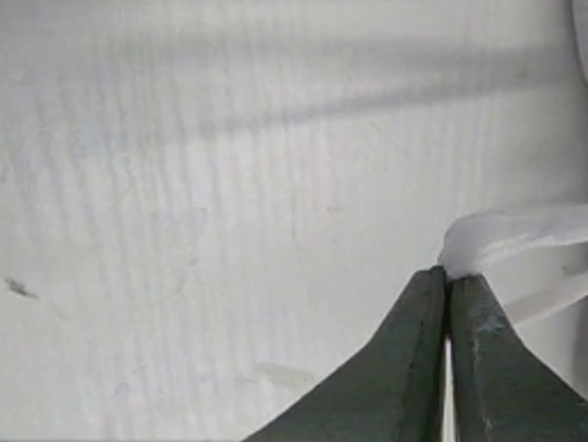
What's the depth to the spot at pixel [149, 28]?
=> 193 mm
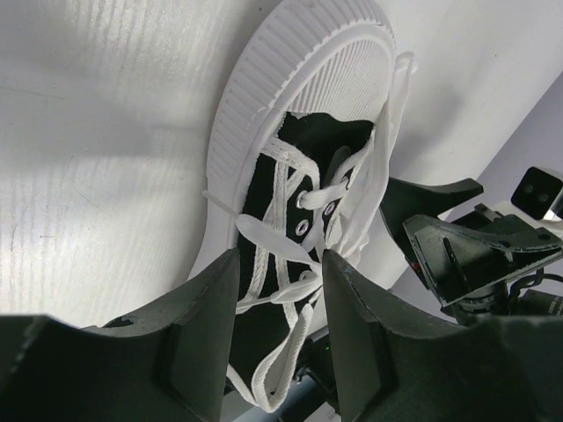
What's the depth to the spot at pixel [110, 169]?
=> 141 mm
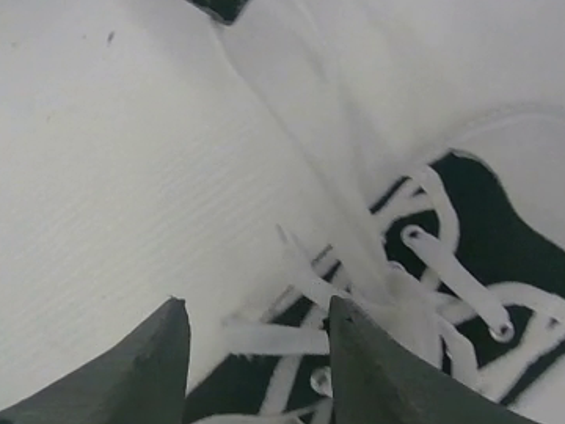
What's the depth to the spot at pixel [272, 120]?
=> 276 mm
